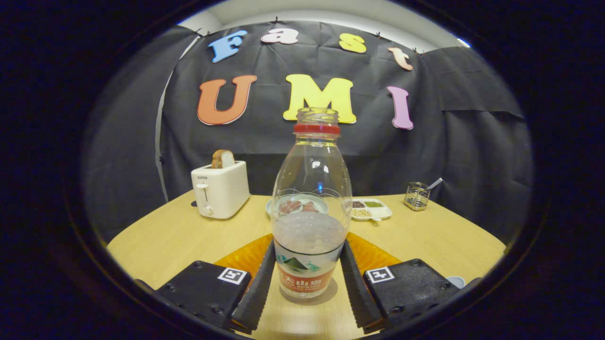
### At what distance from the camera does the spot at pixel (398,130) appear?
27.4 in

### I'd like to know which is nearer the camera: the upright bottle at (311,208) or the spot at pixel (393,120).
the upright bottle at (311,208)

### Tell me the distance from the viewpoint to the spot at pixel (354,62).
24.3 in

### How much further from the camera does the spot at pixel (419,134) appear to be than the spot at pixel (211,256)?
19.2 in

### What's the distance to the spot at pixel (413,121) from the camera position?
27.1 in

### The spot at pixel (398,130) to the upright bottle at (311,208), how far?
33.0 in

### What's the camera's distance to the spot at pixel (218,106)?
24.1 in

### dist the spot at pixel (393,120) to the spot at pixel (354,62)?
18.1 in

